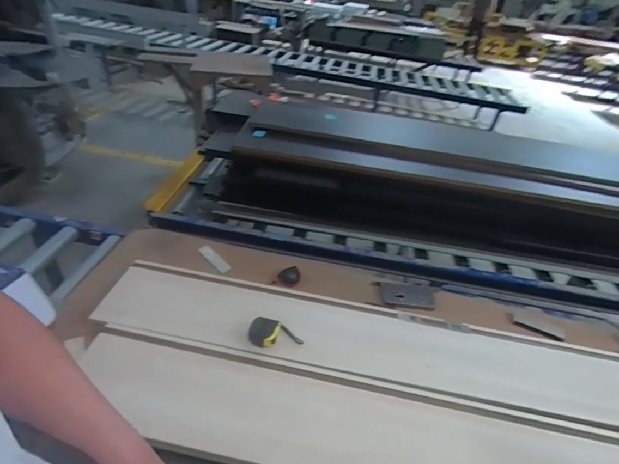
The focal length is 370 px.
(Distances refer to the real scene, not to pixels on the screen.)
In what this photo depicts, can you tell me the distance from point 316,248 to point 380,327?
20.13 inches

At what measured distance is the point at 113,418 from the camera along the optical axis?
426 millimetres

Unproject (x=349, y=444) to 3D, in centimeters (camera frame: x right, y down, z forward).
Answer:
(8.7, 46.1, 79.9)

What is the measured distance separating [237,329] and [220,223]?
63.7 centimetres

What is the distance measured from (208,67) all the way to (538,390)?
2495 mm

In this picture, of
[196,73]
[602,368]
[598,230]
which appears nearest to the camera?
[602,368]

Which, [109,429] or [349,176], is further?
[349,176]

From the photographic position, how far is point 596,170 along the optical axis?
6.449 ft

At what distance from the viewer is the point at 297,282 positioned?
3.995ft

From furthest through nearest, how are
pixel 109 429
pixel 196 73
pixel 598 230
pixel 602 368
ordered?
pixel 196 73
pixel 598 230
pixel 602 368
pixel 109 429

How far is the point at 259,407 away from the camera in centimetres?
84.2

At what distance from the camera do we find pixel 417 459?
2.583ft

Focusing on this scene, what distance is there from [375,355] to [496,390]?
1.063ft

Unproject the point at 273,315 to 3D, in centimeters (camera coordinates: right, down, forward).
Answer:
(-10.4, 24.3, 107.1)

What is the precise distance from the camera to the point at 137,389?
32.59 inches

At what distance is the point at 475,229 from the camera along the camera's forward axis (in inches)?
59.20

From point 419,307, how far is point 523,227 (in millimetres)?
613

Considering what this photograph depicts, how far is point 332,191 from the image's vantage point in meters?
1.531

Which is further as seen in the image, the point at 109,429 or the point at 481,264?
the point at 481,264

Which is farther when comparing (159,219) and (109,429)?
(159,219)

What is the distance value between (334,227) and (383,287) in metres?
0.382

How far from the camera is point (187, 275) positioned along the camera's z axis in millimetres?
1199

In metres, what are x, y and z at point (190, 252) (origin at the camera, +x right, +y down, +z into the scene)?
(-0.437, 0.075, 1.355)
